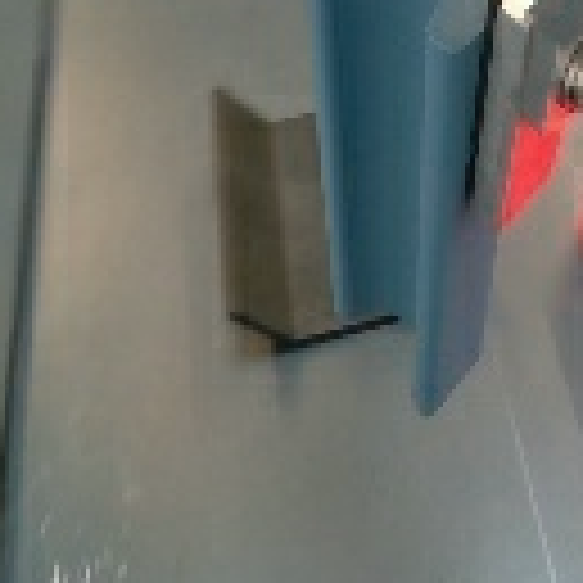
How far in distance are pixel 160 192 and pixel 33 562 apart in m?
0.169

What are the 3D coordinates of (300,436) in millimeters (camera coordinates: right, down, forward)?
(6, 53, 356)

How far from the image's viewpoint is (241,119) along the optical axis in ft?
1.369

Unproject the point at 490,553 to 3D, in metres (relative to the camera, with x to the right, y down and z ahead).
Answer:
(0.090, 0.089, 0.316)

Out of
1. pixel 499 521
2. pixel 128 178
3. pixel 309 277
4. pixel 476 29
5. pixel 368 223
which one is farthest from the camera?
pixel 128 178

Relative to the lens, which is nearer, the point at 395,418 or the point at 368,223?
the point at 368,223

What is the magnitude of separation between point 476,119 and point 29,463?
0.313 meters

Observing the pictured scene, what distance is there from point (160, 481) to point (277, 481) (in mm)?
58

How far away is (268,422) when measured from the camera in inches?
14.24

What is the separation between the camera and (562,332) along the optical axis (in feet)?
1.169

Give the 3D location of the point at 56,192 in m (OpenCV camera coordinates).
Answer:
(-0.141, -0.046, 0.448)

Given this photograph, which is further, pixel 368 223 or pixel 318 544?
pixel 318 544

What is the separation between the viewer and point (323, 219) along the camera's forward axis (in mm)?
401

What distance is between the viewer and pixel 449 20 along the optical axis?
108 millimetres

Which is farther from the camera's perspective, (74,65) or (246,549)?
(74,65)

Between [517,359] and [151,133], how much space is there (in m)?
0.250

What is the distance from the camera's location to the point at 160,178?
0.442 m

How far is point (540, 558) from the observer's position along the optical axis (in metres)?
0.312

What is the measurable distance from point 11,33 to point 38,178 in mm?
86

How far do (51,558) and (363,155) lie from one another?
25.5 cm

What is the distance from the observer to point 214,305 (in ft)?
1.300

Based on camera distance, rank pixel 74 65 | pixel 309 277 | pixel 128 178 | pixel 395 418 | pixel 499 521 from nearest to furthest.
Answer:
pixel 499 521 → pixel 395 418 → pixel 309 277 → pixel 128 178 → pixel 74 65

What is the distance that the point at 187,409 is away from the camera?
37.2 centimetres
